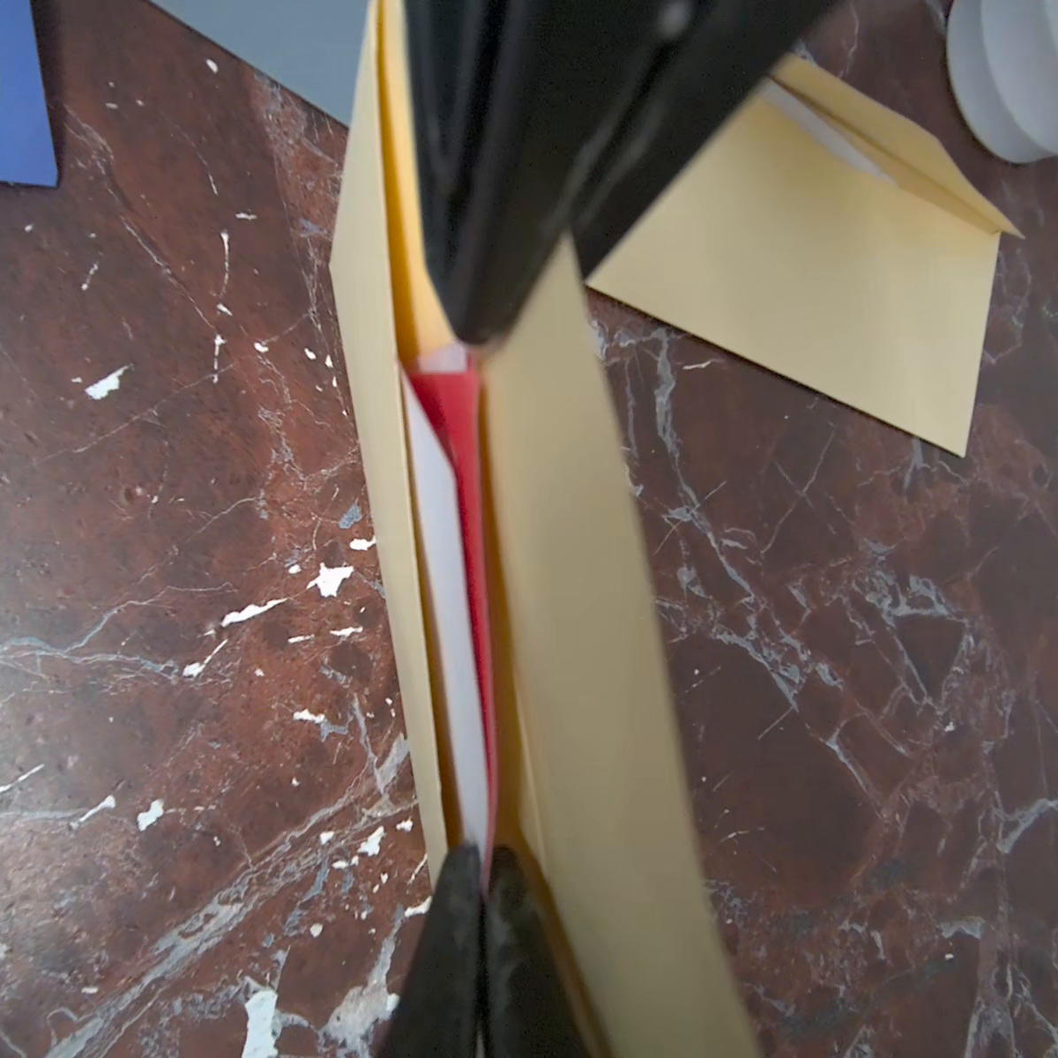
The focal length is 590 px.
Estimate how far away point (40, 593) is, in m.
0.167
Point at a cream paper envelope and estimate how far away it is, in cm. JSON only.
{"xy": [826, 266], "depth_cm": 25.8}
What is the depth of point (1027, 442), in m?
0.304
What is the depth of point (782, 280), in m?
0.250
